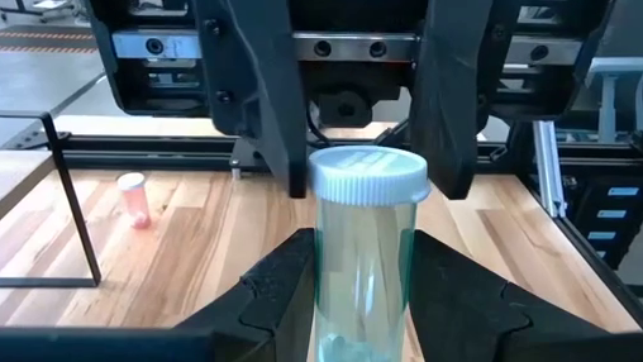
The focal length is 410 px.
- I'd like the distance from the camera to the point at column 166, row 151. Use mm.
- 605mm
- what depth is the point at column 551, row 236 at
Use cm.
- 48.1cm
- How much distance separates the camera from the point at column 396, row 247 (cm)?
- 9.5cm
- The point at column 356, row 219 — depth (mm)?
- 91mm
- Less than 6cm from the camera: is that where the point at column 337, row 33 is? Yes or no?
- no
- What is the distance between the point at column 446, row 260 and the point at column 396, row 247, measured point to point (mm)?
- 13mm
